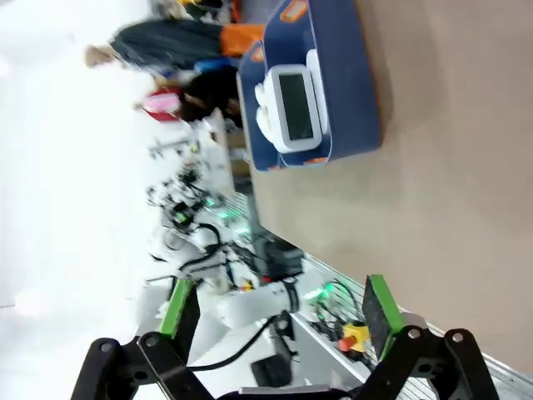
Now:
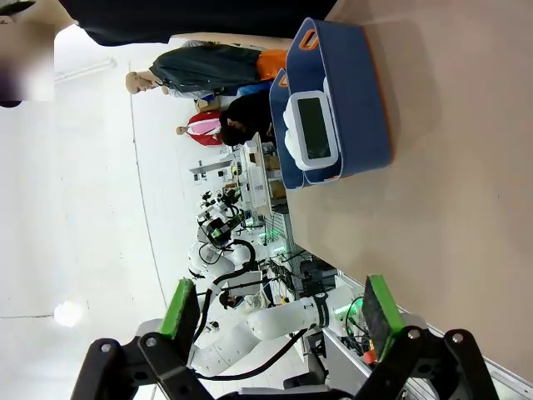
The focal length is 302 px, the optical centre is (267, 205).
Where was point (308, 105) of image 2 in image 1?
[290, 81]
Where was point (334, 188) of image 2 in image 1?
[310, 171]
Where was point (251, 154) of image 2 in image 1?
[213, 133]
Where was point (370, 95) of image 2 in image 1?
[361, 73]
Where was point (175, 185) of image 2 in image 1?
[132, 164]
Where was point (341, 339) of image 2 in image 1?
[312, 324]
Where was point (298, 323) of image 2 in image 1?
[269, 310]
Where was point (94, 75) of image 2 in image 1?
[52, 52]
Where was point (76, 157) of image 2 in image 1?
[32, 137]
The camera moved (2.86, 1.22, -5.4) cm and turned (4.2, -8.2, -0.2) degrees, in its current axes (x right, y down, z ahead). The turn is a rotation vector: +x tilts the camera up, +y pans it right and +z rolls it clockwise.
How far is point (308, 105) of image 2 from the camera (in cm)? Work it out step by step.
Same point in image 1: (290, 81)
Lens distortion: too large to triangulate
Estimated depth ≈ 50.1 cm
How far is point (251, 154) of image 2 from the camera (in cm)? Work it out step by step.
Same point in image 1: (213, 133)
Lens distortion: small
Corrected for the turn = (213, 133) rotated by (-4.2, 8.2, 0.2) degrees = (257, 157)
Shift in x = 257 - 251 = 6 px, too small to triangulate
Estimated depth ≈ 218.9 cm
